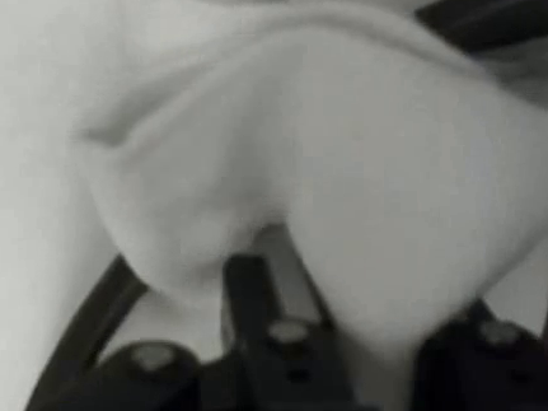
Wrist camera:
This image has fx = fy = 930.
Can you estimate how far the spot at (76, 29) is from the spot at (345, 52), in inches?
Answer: About 3.3 inches.
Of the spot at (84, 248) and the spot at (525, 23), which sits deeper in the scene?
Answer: The spot at (84, 248).
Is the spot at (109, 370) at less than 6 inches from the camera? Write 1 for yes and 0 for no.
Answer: 1
